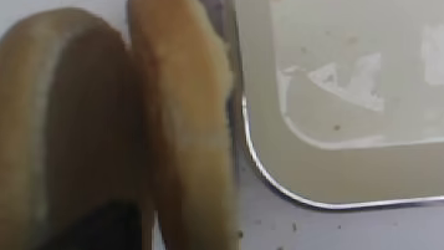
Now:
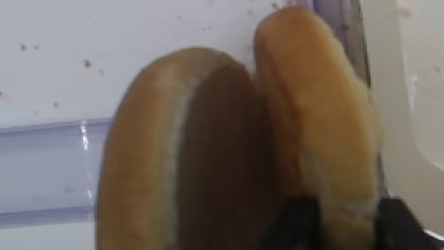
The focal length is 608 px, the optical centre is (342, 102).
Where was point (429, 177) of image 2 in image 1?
[294, 146]
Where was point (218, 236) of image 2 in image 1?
[85, 175]
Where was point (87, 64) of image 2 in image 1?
out of view
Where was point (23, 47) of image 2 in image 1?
out of view
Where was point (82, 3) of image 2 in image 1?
out of view
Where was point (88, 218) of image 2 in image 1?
out of view
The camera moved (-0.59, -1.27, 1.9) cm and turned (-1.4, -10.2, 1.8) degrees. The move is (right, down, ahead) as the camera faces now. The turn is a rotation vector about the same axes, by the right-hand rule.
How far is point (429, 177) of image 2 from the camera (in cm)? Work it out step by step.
In image 1: (294, 146)
Lens distortion: small
Without the rotation = (294, 146) rotated by (1.4, 10.2, -1.8) degrees = (404, 131)
Shift in y = 131 - 177 = -46 px
Pixels from centre = 131 - 102 = 29 px
Depth = (focal length * move down - pixels from centre * move ahead) / shift = (608 * (-1.27) - 29 * 1.9) / (-46) = (-772.16 - 55.1) / (-46) = -827.26 / (-46) = 18.0 cm
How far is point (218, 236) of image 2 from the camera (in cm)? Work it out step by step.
In image 1: (85, 175)
Lens distortion: small
Without the rotation = (85, 175) rotated by (1.4, 10.2, -1.8) degrees = (207, 162)
Shift in y = 162 - 236 = -74 px
Pixels from centre = 162 - 102 = 60 px
Depth = (focal length * move down - pixels from centre * move ahead) / shift = (608 * (-1.27) - 60 * 1.9) / (-74) = (-772.16 - 114) / (-74) = -886.16 / (-74) = 12.0 cm
